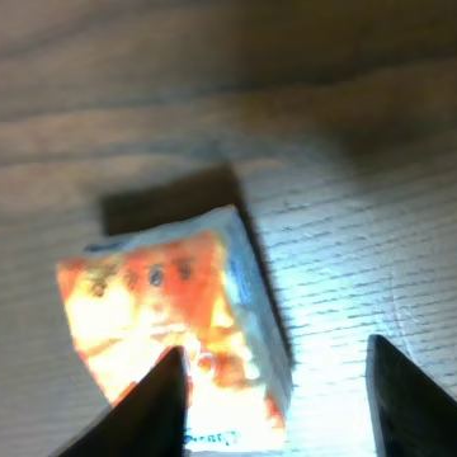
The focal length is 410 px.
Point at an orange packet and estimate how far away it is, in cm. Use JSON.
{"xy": [170, 305], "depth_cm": 11.2}
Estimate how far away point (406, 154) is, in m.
0.124
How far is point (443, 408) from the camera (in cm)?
6.3
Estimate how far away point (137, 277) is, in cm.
11.2
